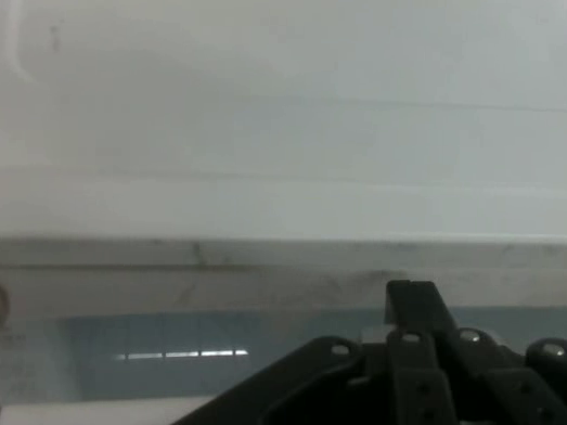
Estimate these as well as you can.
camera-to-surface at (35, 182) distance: 7 inches.
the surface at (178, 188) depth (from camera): 7 inches.
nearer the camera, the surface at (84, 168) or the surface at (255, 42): The surface at (84, 168).
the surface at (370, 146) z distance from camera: 8 inches.
